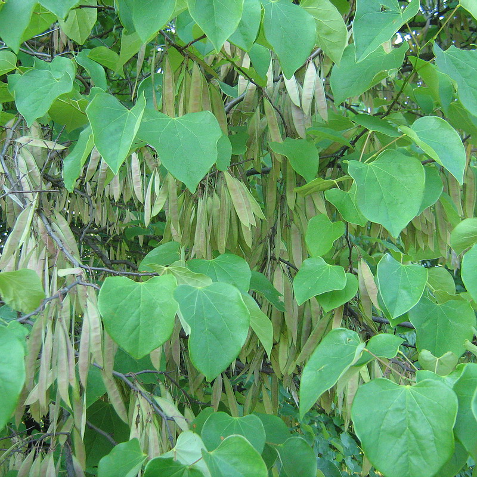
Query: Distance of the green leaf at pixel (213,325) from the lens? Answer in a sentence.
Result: Measured from the camera, the green leaf at pixel (213,325) is 66.3 centimetres away.
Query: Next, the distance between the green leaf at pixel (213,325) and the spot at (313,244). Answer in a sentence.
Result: The vector from the green leaf at pixel (213,325) to the spot at (313,244) has a length of 20.5 centimetres.
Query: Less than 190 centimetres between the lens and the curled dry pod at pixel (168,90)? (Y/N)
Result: Y
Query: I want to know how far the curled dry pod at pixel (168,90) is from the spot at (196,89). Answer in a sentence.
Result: The real-world distance between the curled dry pod at pixel (168,90) and the spot at (196,89) is approximately 3.3 centimetres.
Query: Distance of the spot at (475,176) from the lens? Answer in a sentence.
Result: The camera sees the spot at (475,176) at a depth of 100.6 centimetres.
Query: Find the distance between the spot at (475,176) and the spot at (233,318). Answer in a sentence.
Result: The spot at (233,318) lies at a distance from the spot at (475,176) of about 51.4 centimetres.
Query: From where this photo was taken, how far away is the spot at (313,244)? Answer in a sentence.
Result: In this image, the depth of the spot at (313,244) is roughly 81.8 centimetres.
